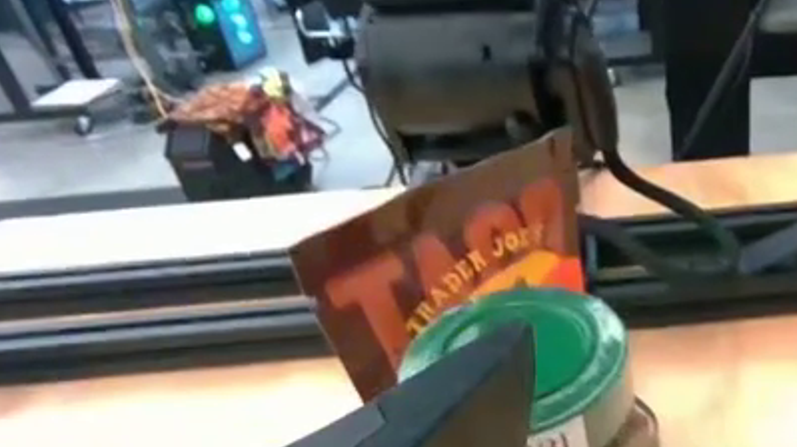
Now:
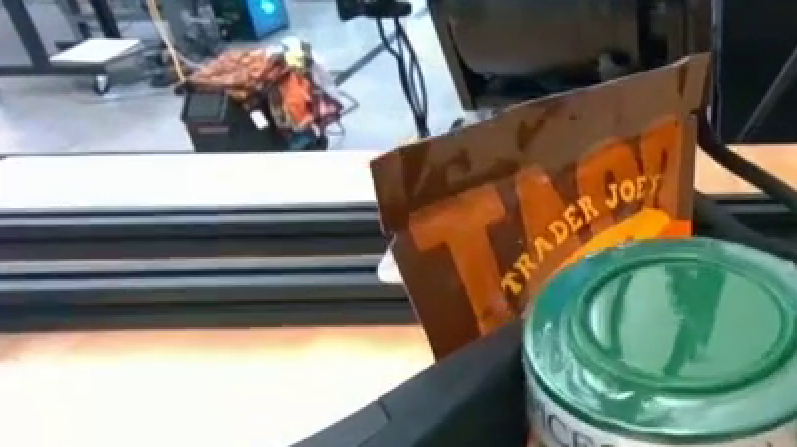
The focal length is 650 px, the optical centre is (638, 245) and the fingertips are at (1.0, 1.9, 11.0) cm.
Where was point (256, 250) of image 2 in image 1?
[227, 296]
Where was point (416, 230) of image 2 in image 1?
[332, 293]
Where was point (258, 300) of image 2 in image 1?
[233, 341]
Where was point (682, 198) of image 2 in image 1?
[569, 239]
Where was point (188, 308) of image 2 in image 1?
[168, 353]
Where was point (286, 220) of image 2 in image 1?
[253, 268]
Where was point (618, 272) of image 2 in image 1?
[473, 318]
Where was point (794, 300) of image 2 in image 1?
[594, 328]
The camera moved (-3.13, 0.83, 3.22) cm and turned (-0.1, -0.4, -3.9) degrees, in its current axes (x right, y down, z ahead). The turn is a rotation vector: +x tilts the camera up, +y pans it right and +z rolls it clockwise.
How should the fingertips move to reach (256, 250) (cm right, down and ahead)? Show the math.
Match in image 1: (227, 296)
Lens distortion: small
Corrected for the turn = (227, 296) rotated by (0.1, 0.4, 3.9) degrees = (231, 267)
Shift in x = 231 − 256 = -25 px
Pixels from centre = 231 − 638 = -407 px
Depth = (focal length × move right − pixels from centre × move ahead) / shift = (650 × (-3.13) − (-407) × 3.22) / (-25) = (-2034.5 − (-1310.54)) / (-25) = -723.96 / (-25) = 29.0 cm
Right of the camera ≈ -17.2 cm
Down from the camera ≈ 0.2 cm
From the fingertips = (right, down, depth) − fingertips = (-17.2, 0.2, 29.0) − (1.0, 1.9, 11.0) = (-18.2, -1.7, 18.0) cm
Between the fingers? no
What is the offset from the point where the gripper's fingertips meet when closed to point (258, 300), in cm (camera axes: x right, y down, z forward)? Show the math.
Match in image 1: (233, 341)
Lens distortion: small, but the parallax is too slight for a reliable depth
Depth ≈ 25.5 cm
Right of the camera ≈ -15.1 cm
Down from the camera ≈ 2.2 cm
From the fingertips = (right, down, depth) − fingertips = (-15.1, 2.2, 25.5) − (1.0, 1.9, 11.0) = (-16.1, 0.3, 14.5) cm
Between the fingers? no
